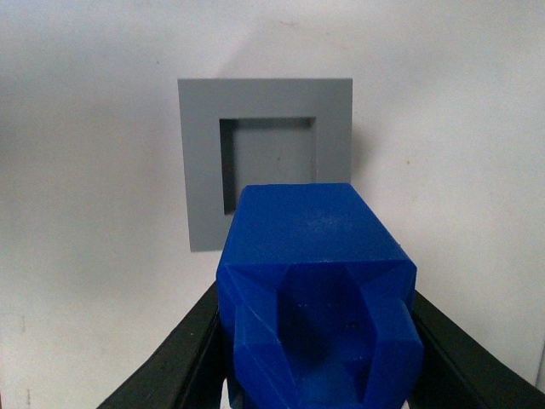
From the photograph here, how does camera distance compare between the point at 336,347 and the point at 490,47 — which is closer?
the point at 336,347

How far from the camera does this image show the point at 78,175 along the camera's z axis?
0.245 metres

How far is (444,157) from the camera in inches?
11.26

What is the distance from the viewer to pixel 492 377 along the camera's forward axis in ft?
0.205

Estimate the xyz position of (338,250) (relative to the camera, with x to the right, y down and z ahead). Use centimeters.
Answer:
(1.5, 1.0, 7.8)

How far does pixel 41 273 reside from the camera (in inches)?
9.92

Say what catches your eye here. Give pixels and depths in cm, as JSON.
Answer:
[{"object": "counter", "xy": [76, 212], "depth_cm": 24.9}]

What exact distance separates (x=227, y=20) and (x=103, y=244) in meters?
0.189

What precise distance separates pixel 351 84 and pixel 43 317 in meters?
0.275

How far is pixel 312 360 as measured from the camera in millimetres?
70

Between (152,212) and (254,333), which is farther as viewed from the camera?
(152,212)

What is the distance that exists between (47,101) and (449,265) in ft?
1.144

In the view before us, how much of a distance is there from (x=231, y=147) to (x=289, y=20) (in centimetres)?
12.6

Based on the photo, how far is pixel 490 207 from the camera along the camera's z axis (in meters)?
0.301

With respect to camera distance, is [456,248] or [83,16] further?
[456,248]

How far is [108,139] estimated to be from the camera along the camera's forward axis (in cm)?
24.5

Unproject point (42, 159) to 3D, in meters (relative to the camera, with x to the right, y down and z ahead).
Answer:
(-0.165, -0.035, 0.240)

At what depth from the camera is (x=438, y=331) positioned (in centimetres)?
7.4
